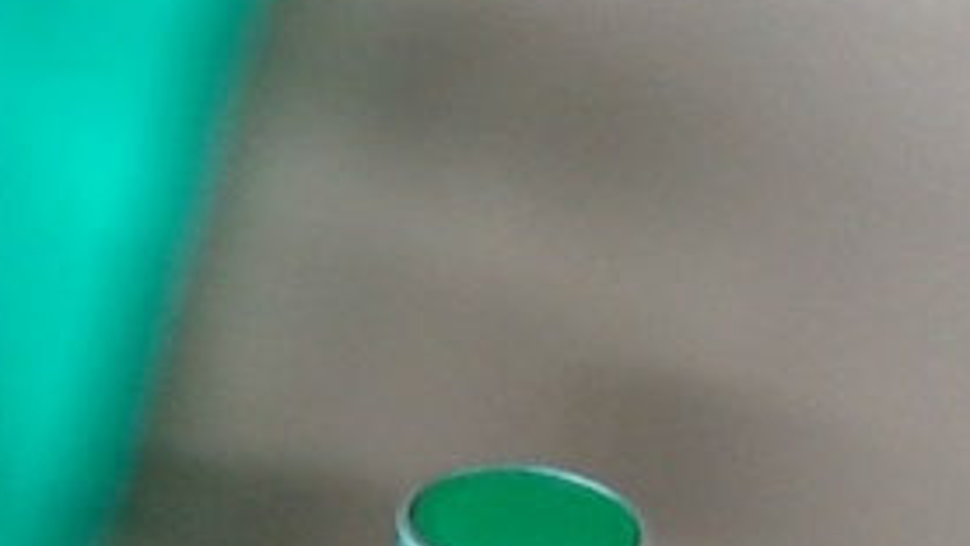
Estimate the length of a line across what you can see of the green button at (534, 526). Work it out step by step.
Real span ≈ 2.4 cm
Edge pixels: (411, 526), (639, 526)
Span in pixels = 639 − 411 = 228 px
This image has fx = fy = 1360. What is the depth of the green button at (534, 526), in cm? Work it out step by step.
Distance from the camera = focal length × real span / span in pixels = 1360 × 2.4 / 228 = 14.3 cm
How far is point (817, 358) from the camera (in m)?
0.24
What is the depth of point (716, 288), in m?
0.23
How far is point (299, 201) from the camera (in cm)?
22.5
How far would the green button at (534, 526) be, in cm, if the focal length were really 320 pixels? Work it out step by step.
Distance from the camera = focal length × real span / span in pixels = 320 × 2.4 / 228 = 3.4 cm
